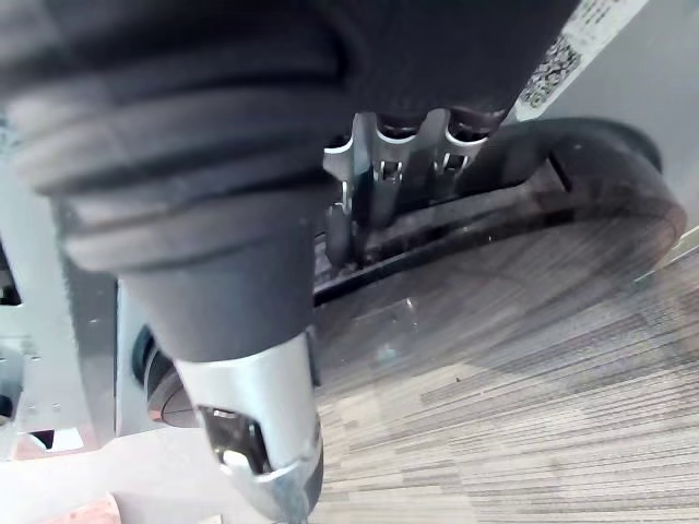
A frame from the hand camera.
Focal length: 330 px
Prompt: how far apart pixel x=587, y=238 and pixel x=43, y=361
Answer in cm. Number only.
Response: 28.9

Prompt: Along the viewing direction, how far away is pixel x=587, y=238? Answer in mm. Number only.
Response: 165

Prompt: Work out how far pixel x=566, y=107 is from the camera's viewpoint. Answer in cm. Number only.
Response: 15.1

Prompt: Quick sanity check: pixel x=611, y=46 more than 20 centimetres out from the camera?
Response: No

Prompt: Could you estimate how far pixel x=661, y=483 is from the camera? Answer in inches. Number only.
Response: 16.6

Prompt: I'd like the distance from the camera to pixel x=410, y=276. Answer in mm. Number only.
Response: 126

